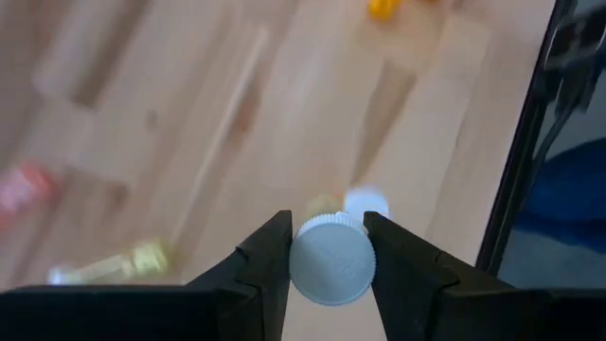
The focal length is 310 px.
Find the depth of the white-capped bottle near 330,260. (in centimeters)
9 centimeters
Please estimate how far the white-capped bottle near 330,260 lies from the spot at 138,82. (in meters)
0.21 meters
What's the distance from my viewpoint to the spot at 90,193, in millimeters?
214 millimeters
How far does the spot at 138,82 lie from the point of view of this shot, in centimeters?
22 centimeters
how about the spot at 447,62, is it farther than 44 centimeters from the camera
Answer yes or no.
No
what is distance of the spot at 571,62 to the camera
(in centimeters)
24 centimeters
